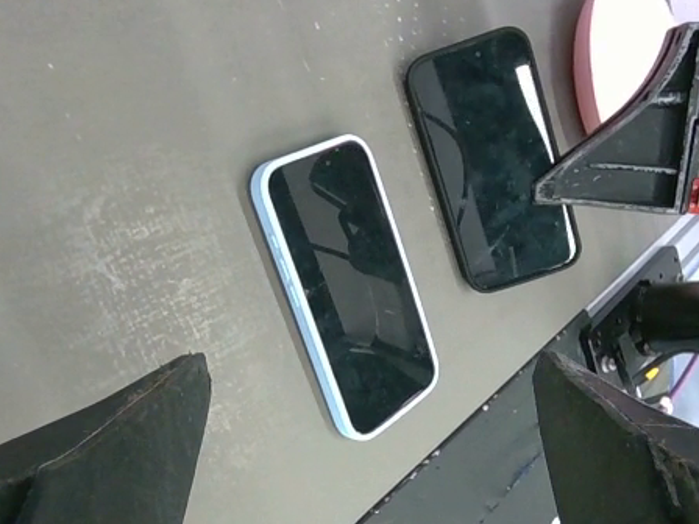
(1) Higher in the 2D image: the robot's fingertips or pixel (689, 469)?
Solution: the robot's fingertips
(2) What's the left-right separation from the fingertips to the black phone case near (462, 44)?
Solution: right: 5.8 centimetres
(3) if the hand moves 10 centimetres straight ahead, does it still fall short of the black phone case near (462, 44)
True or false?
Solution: true
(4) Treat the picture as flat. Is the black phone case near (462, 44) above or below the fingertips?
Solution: above
